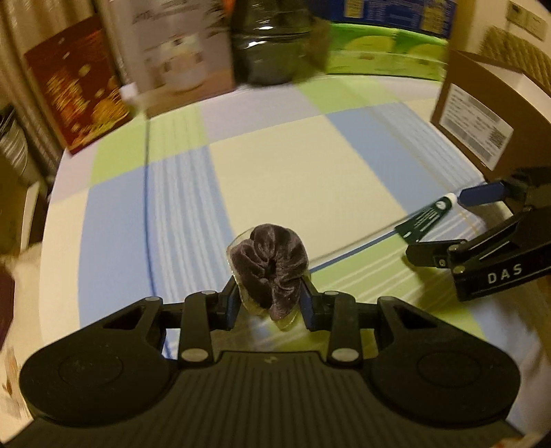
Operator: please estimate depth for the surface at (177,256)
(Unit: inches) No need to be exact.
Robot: Maybe 7 inches.
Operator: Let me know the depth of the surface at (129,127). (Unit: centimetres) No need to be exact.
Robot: 30 centimetres.
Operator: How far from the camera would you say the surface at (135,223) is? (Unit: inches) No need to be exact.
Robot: The camera is 8 inches from the surface at (135,223).
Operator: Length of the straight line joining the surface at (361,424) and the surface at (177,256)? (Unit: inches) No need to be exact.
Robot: The distance is about 7 inches.
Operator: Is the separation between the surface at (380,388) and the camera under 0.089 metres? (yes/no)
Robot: yes
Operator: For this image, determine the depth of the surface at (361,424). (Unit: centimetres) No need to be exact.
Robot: Depth: 4 centimetres.
